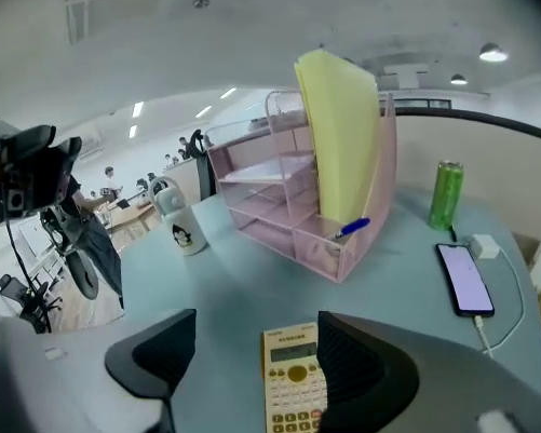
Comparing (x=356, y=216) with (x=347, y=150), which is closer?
(x=347, y=150)

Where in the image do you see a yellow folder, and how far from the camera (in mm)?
(340, 141), 221 mm

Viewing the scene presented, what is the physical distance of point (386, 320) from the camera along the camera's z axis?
0.563 feet

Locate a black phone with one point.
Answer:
(464,279)

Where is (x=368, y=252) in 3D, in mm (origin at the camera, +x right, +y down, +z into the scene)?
(192, 66, 289)

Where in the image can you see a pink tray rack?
(284, 195)

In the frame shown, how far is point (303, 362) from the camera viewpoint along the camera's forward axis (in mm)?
139

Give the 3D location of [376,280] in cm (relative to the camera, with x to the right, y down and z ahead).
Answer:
(17.5, 10.0, 23.2)

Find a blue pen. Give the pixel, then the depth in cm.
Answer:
(352, 228), 22.7 cm

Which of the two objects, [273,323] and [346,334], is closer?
[346,334]

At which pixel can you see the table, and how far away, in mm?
(231, 287), 280 mm

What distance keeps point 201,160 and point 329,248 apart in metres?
0.98

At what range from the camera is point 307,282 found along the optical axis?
262 mm

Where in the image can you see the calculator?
(294, 390)

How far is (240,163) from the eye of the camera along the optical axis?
0.42 metres

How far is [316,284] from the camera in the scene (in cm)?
25.3

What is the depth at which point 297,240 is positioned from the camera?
28.3cm

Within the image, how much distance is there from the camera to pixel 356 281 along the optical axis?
24.0 cm

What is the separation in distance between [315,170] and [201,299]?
31.3 cm

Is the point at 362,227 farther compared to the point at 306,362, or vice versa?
the point at 362,227

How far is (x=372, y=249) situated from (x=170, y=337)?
13.46 inches

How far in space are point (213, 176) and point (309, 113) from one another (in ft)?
2.53

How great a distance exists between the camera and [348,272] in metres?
0.26
